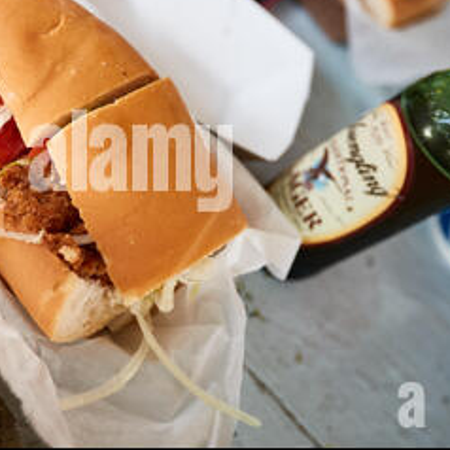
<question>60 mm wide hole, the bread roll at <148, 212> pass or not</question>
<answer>No</answer>
